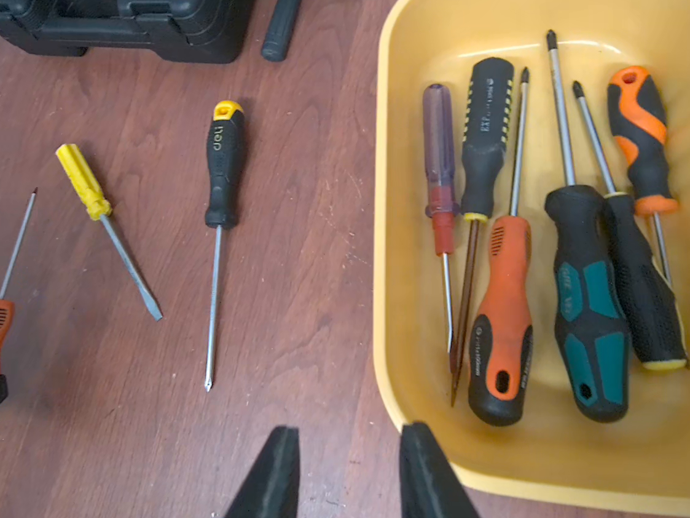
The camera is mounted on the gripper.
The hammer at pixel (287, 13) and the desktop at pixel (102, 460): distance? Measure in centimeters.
roughly 32.3 cm
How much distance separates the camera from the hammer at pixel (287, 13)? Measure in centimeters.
roughly 30.8 cm
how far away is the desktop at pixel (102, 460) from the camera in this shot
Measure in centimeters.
roughly 29.0 cm
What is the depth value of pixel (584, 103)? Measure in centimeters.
roughly 23.9 cm
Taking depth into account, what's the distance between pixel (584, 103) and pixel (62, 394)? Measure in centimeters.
roughly 39.2 cm
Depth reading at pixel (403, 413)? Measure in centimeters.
roughly 18.3 cm
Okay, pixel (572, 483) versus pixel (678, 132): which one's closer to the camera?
pixel (572, 483)
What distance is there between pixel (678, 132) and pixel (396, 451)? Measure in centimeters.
roughly 22.3 cm
